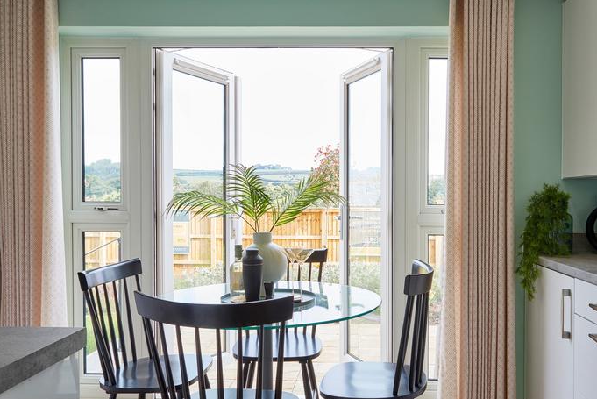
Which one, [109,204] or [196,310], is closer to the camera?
[196,310]

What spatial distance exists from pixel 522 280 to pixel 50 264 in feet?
8.71

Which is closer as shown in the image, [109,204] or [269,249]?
[269,249]

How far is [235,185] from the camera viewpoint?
11.7 feet

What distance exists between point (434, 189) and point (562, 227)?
76 cm

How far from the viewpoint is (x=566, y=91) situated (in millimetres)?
2928

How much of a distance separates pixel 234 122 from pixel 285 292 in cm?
161

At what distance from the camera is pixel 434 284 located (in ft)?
10.6

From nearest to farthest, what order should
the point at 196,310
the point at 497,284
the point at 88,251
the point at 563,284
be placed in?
the point at 196,310 < the point at 563,284 < the point at 497,284 < the point at 88,251

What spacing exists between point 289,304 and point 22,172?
213 centimetres

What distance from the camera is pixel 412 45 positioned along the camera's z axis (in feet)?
10.5

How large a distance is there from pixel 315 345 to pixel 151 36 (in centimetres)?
208

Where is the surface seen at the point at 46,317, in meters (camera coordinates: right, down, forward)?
(-1.43, 0.67, 3.02)

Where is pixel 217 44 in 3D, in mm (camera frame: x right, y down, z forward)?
(-488, -944, 3311)

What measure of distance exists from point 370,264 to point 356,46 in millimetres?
1391

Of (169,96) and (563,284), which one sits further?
(169,96)

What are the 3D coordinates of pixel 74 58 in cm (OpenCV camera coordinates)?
(-137, -86, 335)

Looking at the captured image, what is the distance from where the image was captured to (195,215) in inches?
127

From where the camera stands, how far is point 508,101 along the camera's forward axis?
2.85m

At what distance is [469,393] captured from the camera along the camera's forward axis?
283 centimetres

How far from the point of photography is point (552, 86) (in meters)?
2.99

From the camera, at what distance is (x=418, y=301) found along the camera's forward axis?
7.09ft

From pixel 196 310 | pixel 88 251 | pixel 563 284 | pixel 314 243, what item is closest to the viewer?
pixel 196 310
